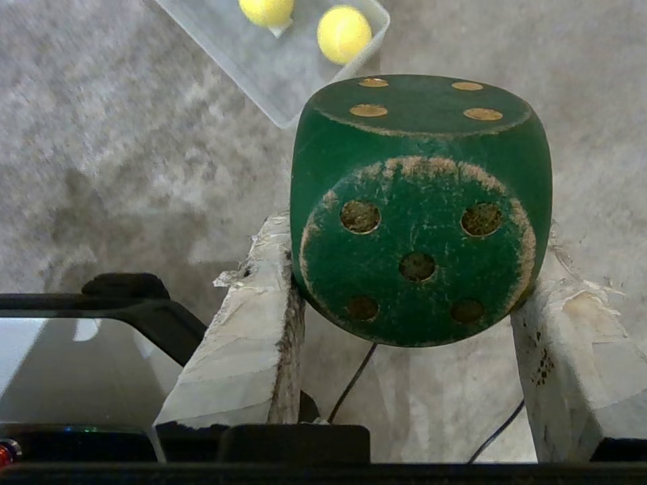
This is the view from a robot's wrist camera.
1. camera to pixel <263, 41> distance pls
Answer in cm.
Roughly 58.4 cm.
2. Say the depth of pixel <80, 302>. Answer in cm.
Roughly 39.4 cm.
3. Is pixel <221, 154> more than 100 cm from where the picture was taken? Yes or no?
no
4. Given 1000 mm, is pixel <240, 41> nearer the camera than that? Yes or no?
yes
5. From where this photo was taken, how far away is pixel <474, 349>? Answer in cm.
That's 57.1 cm.
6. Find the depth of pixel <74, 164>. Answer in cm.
Its depth is about 63.6 cm.
